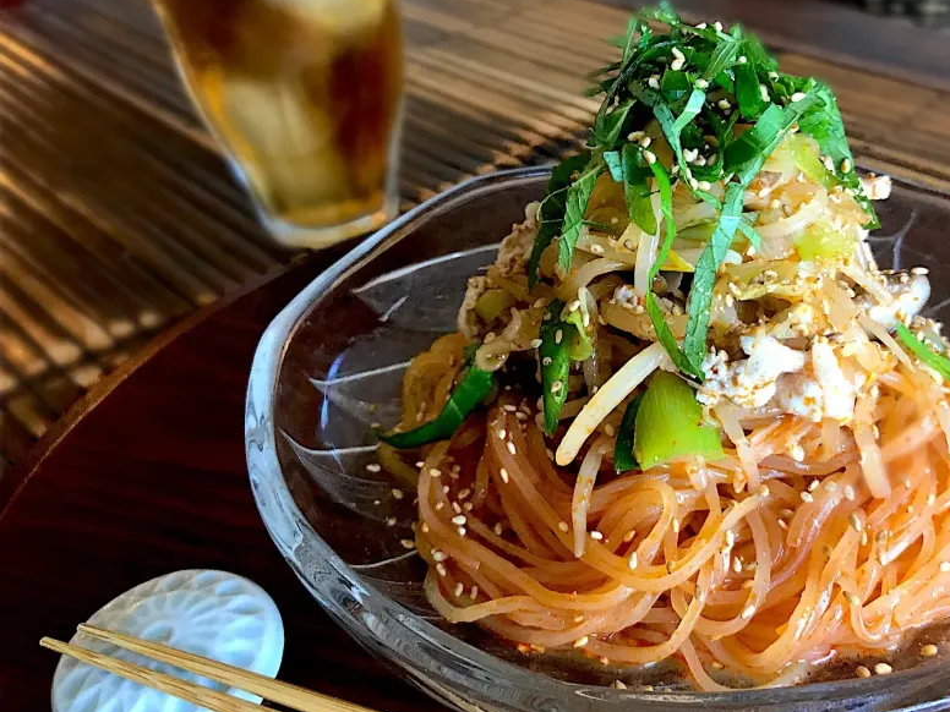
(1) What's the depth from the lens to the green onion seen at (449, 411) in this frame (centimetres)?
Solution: Around 31.1 cm.
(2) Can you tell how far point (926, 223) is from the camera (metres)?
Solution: Around 0.359 m.
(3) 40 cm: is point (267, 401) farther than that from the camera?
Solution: No.
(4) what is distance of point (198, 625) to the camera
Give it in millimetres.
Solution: Around 297 mm.
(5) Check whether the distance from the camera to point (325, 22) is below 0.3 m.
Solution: No.
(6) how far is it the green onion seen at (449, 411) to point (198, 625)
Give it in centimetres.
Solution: Around 7.3 cm.
